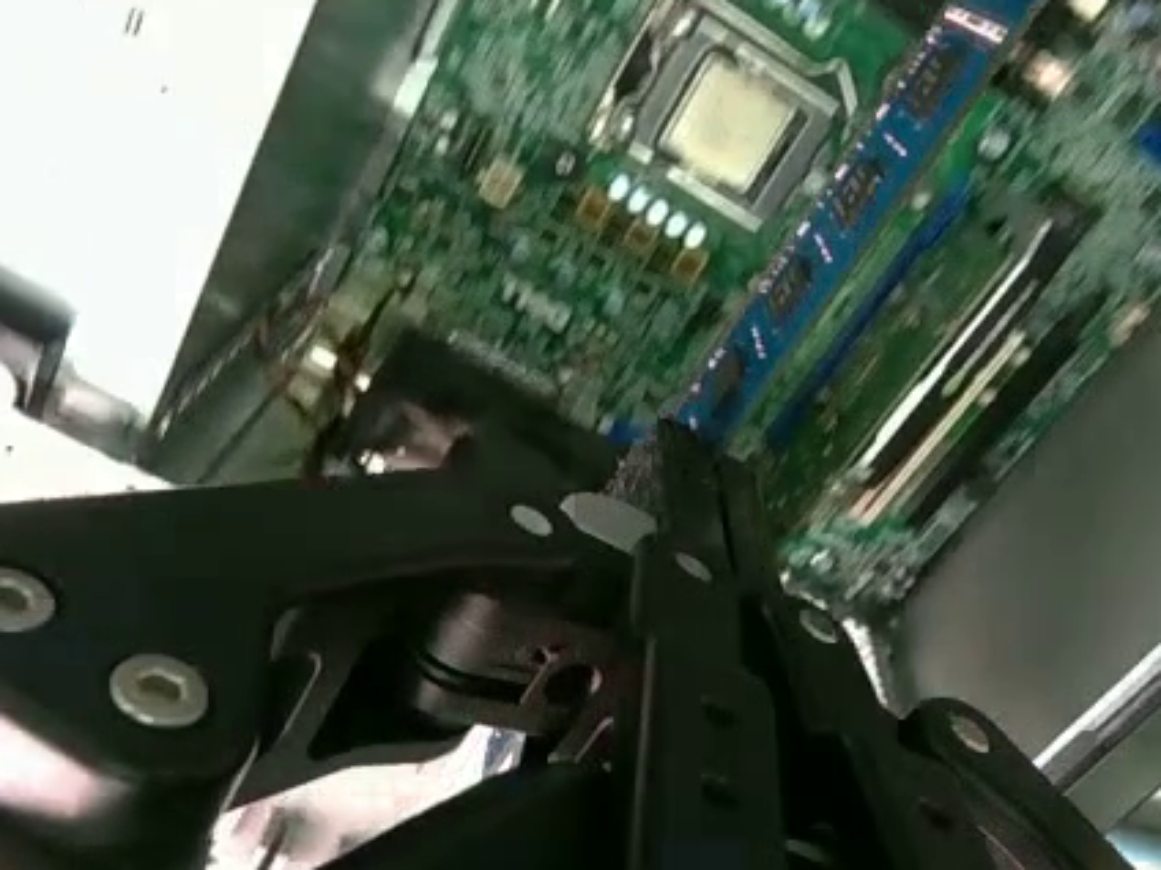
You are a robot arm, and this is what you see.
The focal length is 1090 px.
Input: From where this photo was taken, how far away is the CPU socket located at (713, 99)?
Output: Roughly 33.6 cm from the viewpoint.
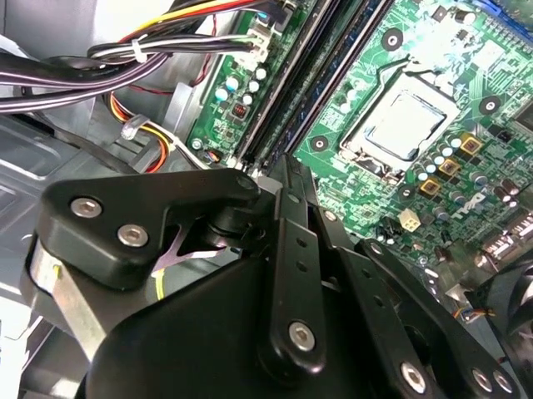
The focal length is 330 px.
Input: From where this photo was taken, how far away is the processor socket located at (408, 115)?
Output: Roughly 20.4 cm from the viewpoint.
